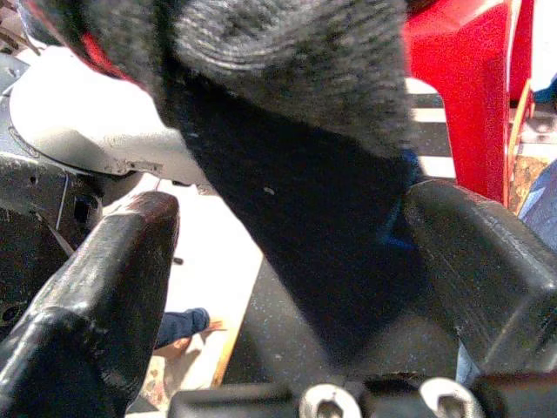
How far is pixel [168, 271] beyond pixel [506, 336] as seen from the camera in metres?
0.02

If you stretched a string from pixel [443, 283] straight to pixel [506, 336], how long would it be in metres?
0.02

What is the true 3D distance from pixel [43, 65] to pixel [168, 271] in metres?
0.20

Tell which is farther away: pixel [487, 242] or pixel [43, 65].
pixel [43, 65]

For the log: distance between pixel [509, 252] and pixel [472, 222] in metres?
0.01

